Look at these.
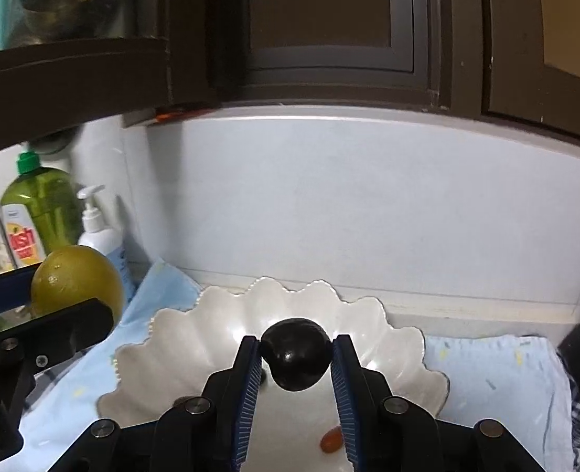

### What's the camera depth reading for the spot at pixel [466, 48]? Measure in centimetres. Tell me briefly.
Around 27.9 centimetres.

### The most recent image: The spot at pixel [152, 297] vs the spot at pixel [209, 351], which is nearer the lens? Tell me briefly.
The spot at pixel [209, 351], I think.

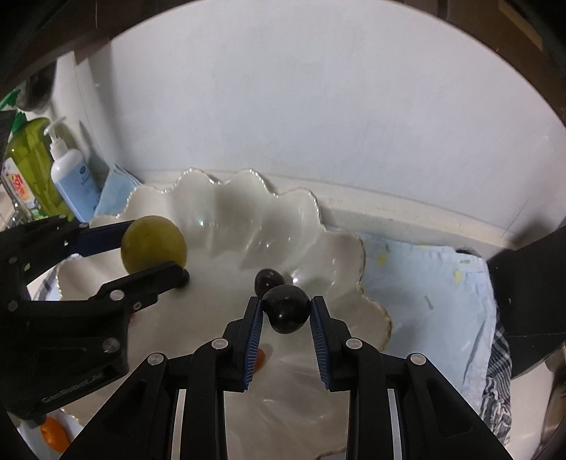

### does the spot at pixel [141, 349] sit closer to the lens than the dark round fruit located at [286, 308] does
no

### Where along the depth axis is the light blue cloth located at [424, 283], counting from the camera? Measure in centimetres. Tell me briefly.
Around 19.3 centimetres.

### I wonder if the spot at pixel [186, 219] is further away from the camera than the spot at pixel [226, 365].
yes

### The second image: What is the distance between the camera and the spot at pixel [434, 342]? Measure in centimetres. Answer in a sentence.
That's 15.9 centimetres.

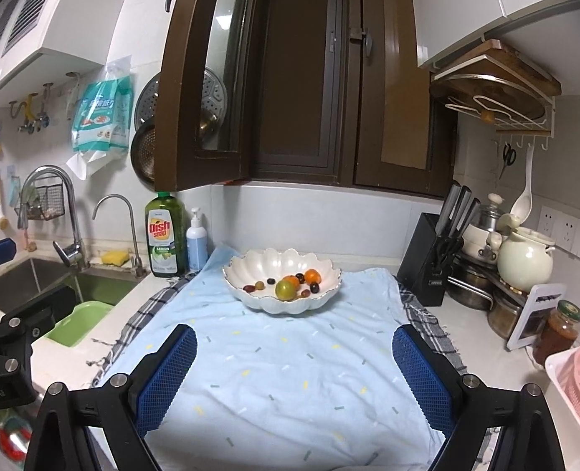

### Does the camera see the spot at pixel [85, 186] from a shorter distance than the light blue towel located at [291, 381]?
no

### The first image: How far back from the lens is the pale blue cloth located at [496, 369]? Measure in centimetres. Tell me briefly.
About 27.9 centimetres.

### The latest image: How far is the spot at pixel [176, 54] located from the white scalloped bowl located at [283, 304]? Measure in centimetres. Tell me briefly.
Straight line: 53.3 centimetres.

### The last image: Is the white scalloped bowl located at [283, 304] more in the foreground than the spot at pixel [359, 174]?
yes

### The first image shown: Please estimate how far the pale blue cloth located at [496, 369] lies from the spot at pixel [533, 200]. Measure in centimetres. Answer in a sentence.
I get 18.6 centimetres.

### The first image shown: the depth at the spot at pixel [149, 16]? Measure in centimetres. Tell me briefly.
Looks like 24.5 centimetres.

